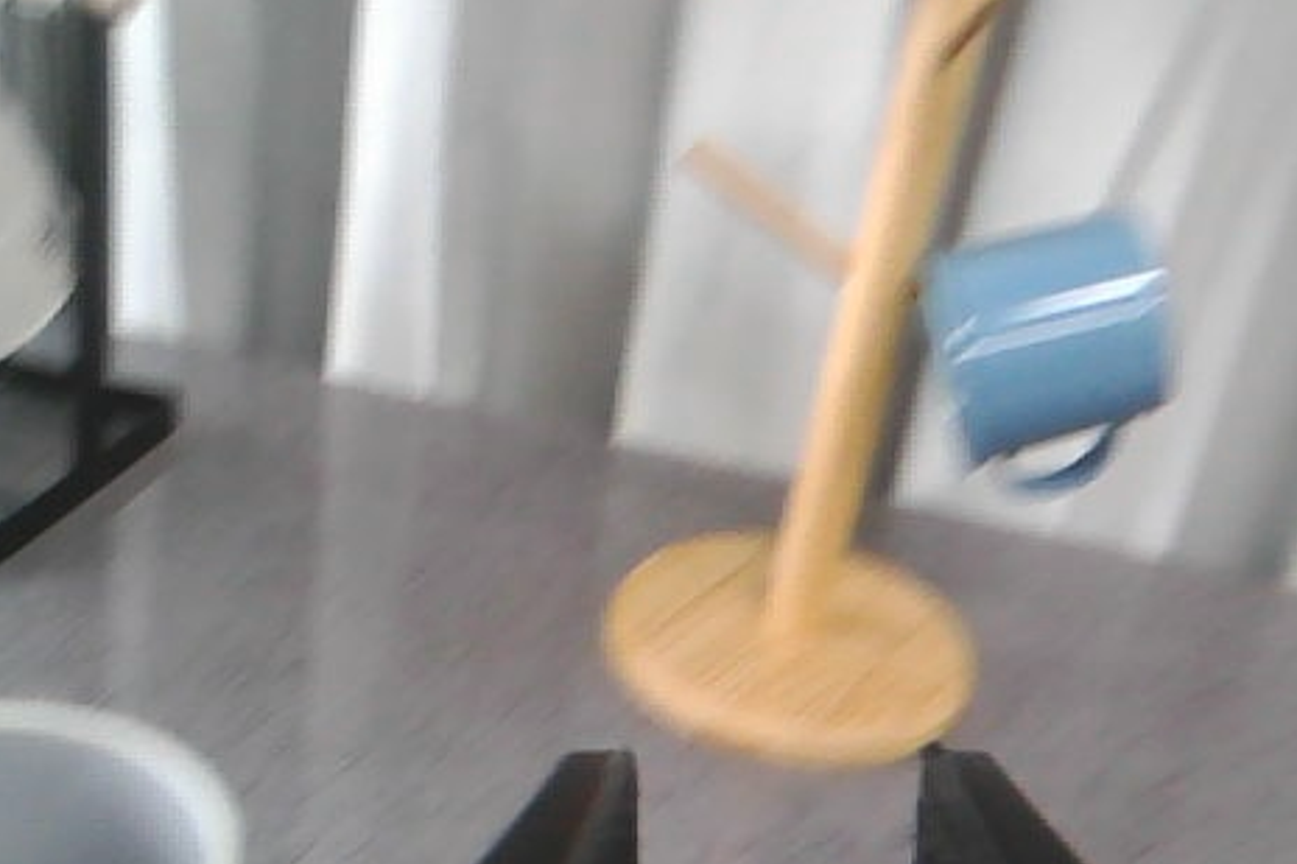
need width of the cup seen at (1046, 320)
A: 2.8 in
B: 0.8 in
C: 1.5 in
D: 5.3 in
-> A: 2.8 in
